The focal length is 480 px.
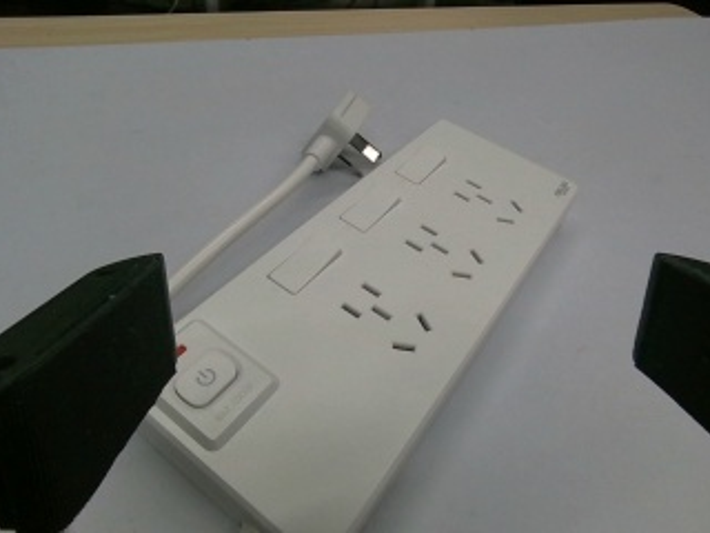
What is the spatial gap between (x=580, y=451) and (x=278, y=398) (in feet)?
0.373

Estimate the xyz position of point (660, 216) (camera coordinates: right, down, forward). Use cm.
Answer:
(17.9, -2.9, 27.4)

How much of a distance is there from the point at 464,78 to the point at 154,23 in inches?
10.21

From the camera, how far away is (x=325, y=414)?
0.148 meters

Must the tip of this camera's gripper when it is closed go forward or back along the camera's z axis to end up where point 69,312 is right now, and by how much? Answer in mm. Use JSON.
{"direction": "back", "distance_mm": 40}

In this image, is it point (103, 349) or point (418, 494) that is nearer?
point (103, 349)

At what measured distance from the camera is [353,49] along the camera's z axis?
14.59 inches

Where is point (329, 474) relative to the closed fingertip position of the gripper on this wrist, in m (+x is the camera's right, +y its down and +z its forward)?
(-0.021, 0.057, 0.026)

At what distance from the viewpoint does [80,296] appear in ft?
0.248

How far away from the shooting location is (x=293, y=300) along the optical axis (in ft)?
0.575

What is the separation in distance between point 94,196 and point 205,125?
0.079 meters

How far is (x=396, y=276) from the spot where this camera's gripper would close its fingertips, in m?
0.078

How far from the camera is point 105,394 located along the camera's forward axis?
7.1cm

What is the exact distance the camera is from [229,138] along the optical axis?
27.8 cm

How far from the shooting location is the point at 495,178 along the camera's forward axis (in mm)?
238

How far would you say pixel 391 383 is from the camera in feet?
0.519

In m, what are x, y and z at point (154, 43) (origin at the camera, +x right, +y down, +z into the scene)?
(-0.141, -0.157, 0.342)

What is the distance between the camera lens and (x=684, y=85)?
0.403 metres

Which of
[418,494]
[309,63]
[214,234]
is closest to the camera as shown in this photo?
[418,494]

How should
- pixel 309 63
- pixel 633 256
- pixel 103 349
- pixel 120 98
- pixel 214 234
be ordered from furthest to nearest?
pixel 309 63, pixel 120 98, pixel 633 256, pixel 214 234, pixel 103 349

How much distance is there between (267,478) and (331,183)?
165mm

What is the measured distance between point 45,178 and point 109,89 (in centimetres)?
8.6

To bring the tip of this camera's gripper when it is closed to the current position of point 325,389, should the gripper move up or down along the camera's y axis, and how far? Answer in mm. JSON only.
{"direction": "down", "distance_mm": 37}

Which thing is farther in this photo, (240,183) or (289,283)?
(240,183)

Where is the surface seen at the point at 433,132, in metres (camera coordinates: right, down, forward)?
(0.043, -0.072, 0.259)

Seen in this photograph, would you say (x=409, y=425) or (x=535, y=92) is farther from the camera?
(x=535, y=92)

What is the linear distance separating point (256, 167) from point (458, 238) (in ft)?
0.394
